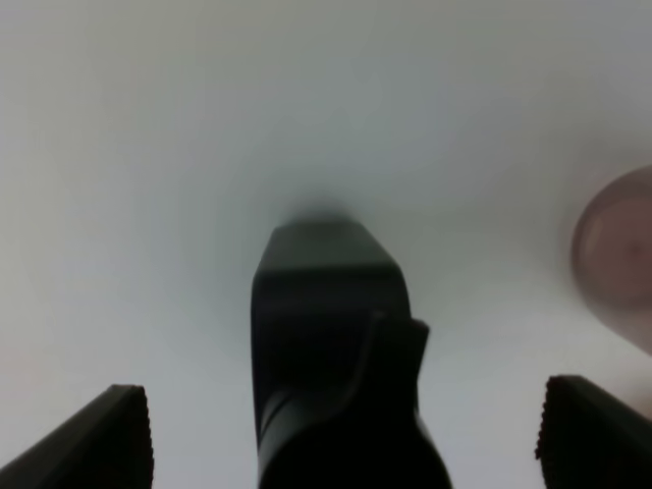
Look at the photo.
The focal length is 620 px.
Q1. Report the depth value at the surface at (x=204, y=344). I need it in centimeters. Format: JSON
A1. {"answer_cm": 22.4}

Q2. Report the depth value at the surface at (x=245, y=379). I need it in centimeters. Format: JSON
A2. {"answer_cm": 22.6}

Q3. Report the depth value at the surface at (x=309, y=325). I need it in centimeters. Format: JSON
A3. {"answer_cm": 12.6}

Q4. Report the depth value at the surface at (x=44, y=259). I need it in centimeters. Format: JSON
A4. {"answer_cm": 21.9}

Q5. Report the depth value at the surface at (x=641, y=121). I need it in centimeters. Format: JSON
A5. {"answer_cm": 22.5}

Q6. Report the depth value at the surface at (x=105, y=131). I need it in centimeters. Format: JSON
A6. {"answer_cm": 21.5}

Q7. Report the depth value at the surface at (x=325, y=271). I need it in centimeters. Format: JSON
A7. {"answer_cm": 13.3}

